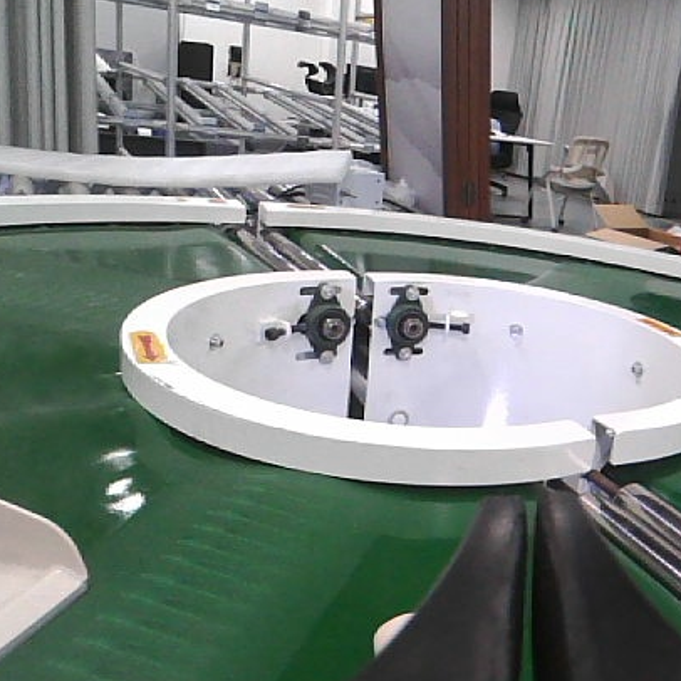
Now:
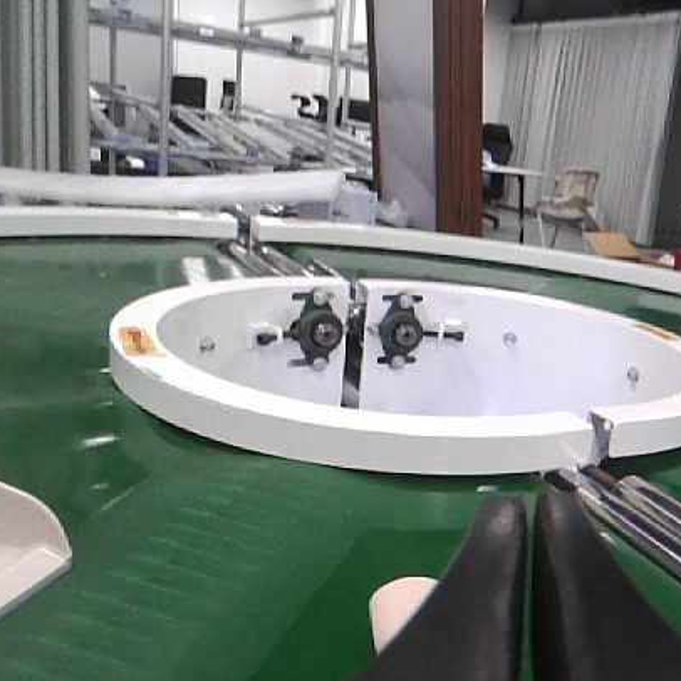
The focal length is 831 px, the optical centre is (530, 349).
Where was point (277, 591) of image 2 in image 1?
[286, 611]
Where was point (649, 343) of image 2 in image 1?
[654, 338]
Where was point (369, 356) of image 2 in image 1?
[376, 348]
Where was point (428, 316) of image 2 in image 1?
[434, 308]
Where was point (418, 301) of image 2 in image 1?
[424, 293]
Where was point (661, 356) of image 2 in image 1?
[665, 353]
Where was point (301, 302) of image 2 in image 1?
[308, 297]
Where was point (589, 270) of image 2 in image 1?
[596, 255]
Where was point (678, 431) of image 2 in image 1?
[679, 437]
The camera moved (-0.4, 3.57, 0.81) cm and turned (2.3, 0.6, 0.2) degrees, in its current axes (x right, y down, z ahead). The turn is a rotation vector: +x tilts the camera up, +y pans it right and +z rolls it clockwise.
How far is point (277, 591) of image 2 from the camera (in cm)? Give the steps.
Match in image 1: (286, 611)
Lens distortion: small
With the camera's turn undone = (286, 611) rotated by (-2.3, -0.6, -0.2) degrees = (274, 650)
Shift in y = 650 - 591 = 59 px
Pixels from centre = 650 - 349 = 301 px
Depth = (focal length * move down - pixels from centre * move ahead) / shift = (831 * 3.57 - 301 * 0.81) / 59 = (2966.67 - 243.81) / 59 = 2722.86 / 59 = 46.2 cm
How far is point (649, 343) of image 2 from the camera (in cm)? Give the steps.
Match in image 1: (654, 338)
Lens distortion: small
With the camera's turn undone = (654, 338) rotated by (-2.3, -0.6, -0.2) degrees = (645, 371)
Shift in y = 371 - 343 = 28 px
Pixels from centre = 371 - 349 = 22 px
Depth = (focal length * move down - pixels from centre * move ahead) / shift = (831 * 3.57 - 22 * 0.81) / 28 = (2966.67 - 17.82) / 28 = 2948.85 / 28 = 105.3 cm
